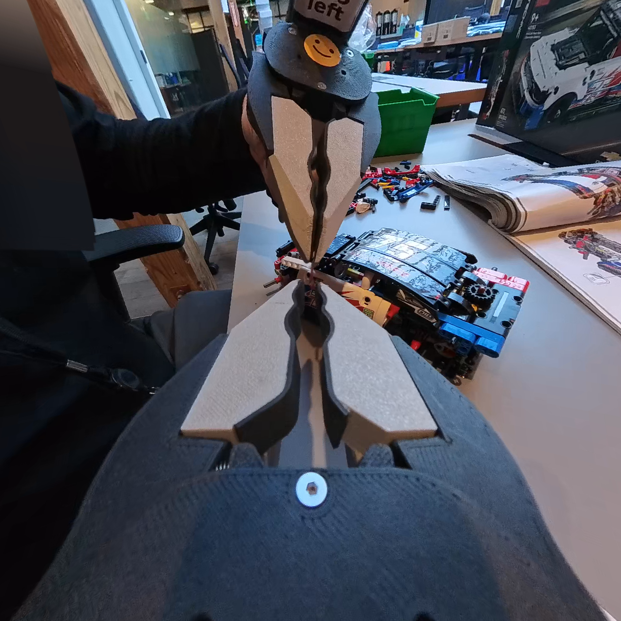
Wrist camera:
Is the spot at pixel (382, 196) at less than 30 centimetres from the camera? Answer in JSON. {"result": false}
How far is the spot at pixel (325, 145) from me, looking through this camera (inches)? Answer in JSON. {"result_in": 6.4}
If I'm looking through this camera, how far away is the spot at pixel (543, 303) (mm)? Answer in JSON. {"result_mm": 260}
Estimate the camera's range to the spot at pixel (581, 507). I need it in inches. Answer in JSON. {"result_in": 5.9}
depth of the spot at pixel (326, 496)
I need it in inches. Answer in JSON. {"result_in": 1.9}
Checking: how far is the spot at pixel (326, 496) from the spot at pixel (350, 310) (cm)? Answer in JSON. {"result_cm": 7.2}
